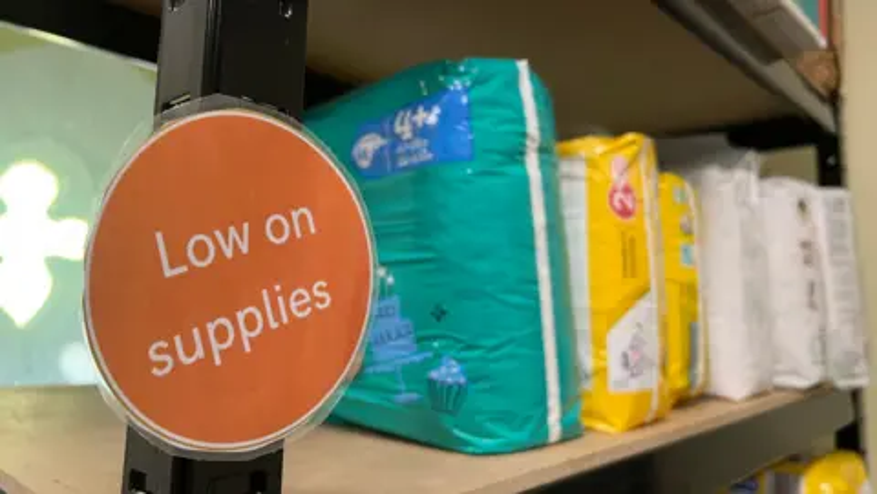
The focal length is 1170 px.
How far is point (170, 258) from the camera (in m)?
0.490
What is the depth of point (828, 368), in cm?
104.4
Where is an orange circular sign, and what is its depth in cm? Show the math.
Location: (227, 282)
Opposite edges: (209, 451), (245, 110)
Size in the image = sqrt((245 - 209)^2 + (451 - 110)^2) = 343 px
True size ≈ 14.6 cm
Distance = focal length * true size / size in the image = 1170 * 14.6 / 343 = 49.8 cm
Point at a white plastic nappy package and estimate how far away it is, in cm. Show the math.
Location: (728, 260)
Opposite edges: (711, 136), (746, 397)
Size in the image = sqrt((746 - 711)^2 + (397 - 136)^2) = 263 px
True size ≈ 22.0 cm
Distance = focal length * true size / size in the image = 1170 * 22.0 / 263 = 97.9 cm
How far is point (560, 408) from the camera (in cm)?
72.7
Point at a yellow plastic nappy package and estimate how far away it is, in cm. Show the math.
Location: (616, 277)
Opposite edges: (605, 138), (627, 427)
Size in the image = sqrt((627 - 605)^2 + (427 - 138)^2) = 290 px
True size ≈ 19.7 cm
Distance = focal length * true size / size in the image = 1170 * 19.7 / 290 = 79.5 cm
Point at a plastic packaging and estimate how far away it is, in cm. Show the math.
Location: (463, 257)
Opposite edges: (437, 63), (485, 451)
Size in the image = sqrt((485 - 437)^2 + (451 - 63)^2) = 391 px
True size ≈ 24.4 cm
Distance = focal length * true size / size in the image = 1170 * 24.4 / 391 = 73.0 cm
